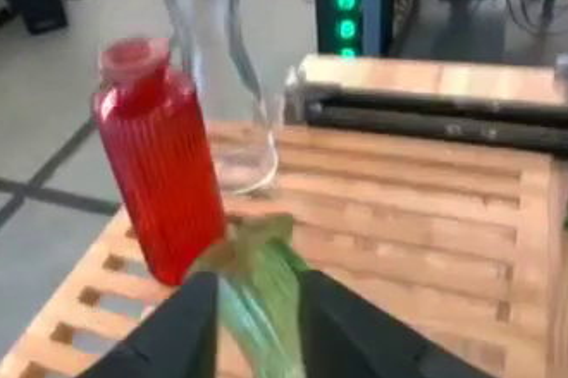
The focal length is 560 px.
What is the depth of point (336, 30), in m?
2.176
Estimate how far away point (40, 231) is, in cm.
197.3
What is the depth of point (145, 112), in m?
0.249
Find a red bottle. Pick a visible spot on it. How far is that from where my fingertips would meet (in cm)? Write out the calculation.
Where the fingertips would meet: at (265, 298), depth ≈ 11.0 cm
Red bottle: at (147, 110), depth ≈ 24.9 cm
Ahead = object depth - fingertip depth = 24.9 - 11.0 = 13.9 cm
Right of the fingertips ≈ -4.0 cm
Down from the fingertips ≈ -5.9 cm
Distance = √(ahead² + right² + down²) = √(13.9² + (-4.0)² + (-5.9)²) = 15.6 cm
